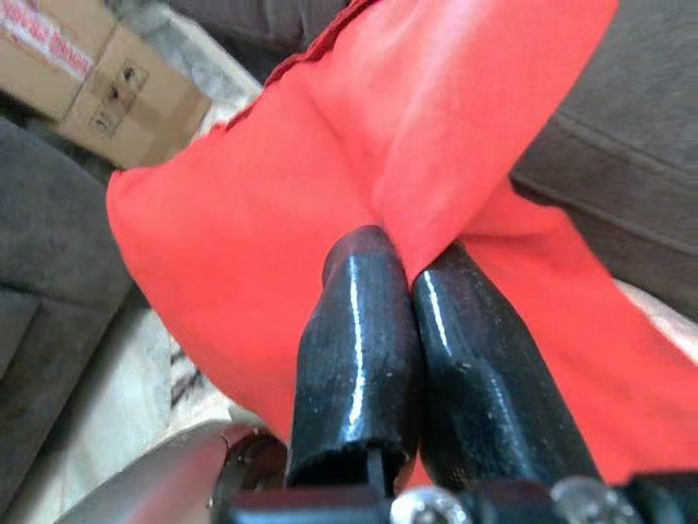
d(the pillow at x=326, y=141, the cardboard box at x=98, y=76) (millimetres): 902
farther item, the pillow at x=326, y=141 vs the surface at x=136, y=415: surface at x=136, y=415
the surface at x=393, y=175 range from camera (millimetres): 79
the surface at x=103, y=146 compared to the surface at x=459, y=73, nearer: surface at x=459, y=73
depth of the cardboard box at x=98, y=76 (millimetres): 828
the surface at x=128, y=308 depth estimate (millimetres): 900
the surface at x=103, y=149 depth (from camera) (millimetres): 879
